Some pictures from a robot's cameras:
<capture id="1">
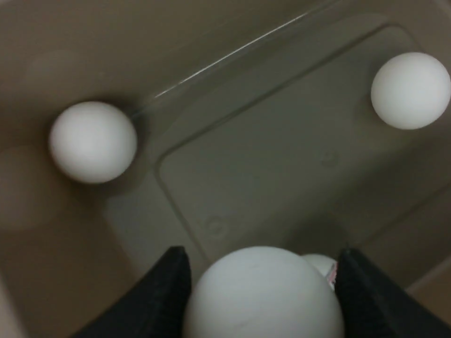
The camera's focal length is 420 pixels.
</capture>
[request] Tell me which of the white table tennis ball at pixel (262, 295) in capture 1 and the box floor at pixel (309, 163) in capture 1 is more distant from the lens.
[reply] The box floor
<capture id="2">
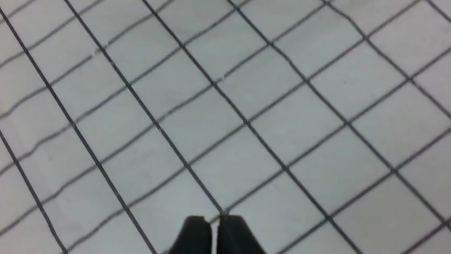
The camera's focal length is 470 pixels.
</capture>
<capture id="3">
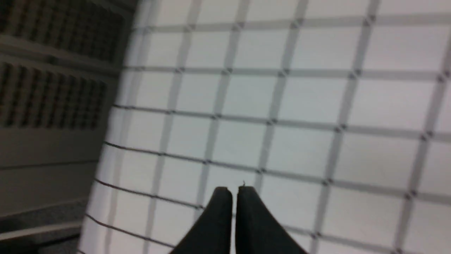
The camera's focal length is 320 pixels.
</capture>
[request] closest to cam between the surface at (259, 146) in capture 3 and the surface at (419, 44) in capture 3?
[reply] The surface at (419, 44) in capture 3
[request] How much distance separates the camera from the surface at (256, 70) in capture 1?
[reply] Around 253 mm
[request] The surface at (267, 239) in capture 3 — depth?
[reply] Around 80 mm
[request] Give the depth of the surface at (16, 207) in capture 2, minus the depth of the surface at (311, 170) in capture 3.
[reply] 87 mm
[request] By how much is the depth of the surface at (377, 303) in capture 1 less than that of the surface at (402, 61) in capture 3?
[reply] 116 mm
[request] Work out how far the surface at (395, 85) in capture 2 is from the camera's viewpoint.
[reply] Around 319 mm
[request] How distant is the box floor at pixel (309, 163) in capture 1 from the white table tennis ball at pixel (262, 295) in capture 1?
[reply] Around 157 mm
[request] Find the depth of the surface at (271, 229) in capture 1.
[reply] Around 228 mm
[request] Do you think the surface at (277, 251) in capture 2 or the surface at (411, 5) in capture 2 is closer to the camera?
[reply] The surface at (277, 251) in capture 2
